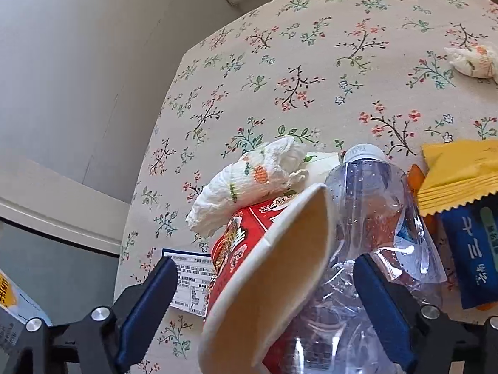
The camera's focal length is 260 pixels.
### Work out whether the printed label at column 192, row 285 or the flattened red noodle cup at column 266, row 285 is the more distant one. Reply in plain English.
The printed label, I'd say.

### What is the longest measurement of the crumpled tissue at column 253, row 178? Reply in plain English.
I'd guess 93 mm.

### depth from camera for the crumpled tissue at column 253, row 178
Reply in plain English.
Close to 158 mm.

